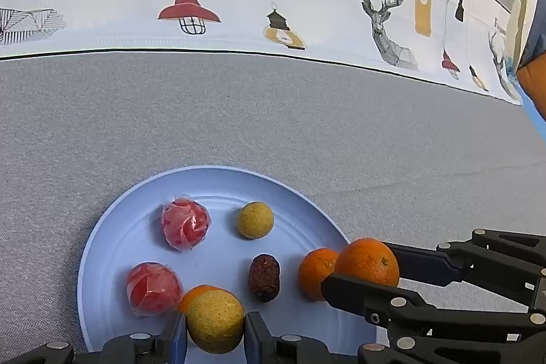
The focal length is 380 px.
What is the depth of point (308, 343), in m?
0.106
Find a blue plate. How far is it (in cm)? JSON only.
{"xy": [107, 245], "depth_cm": 22.5}
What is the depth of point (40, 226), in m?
0.233
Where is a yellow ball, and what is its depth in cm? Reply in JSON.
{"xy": [216, 322], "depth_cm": 14.7}
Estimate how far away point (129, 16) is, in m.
0.379
